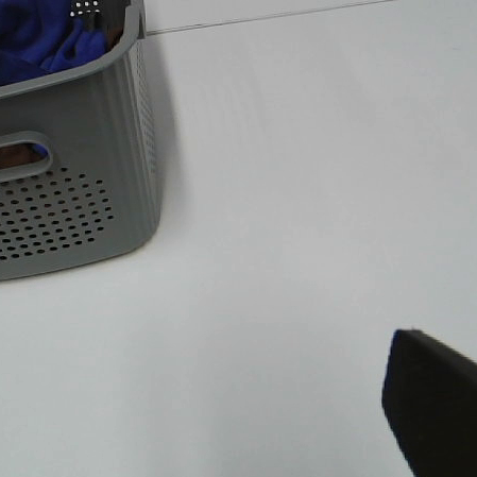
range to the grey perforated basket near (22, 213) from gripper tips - 29.2 cm
